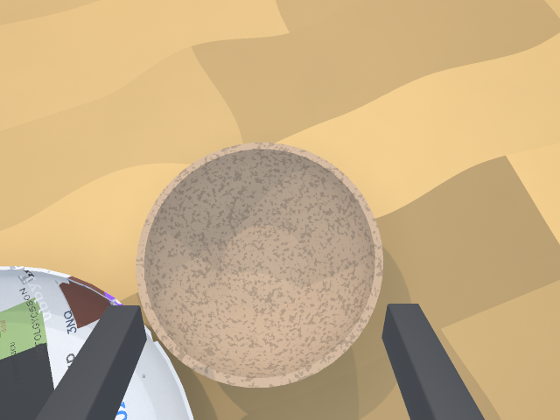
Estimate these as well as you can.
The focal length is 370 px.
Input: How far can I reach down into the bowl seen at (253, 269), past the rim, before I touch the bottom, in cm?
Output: 3.0
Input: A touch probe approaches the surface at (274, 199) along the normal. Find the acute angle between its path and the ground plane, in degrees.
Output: 47
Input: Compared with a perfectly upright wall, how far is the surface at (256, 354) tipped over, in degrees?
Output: 39
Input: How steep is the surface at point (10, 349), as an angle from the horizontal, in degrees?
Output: 0
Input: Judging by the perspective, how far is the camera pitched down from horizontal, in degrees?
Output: 72
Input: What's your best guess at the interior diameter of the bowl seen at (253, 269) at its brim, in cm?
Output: 8.7
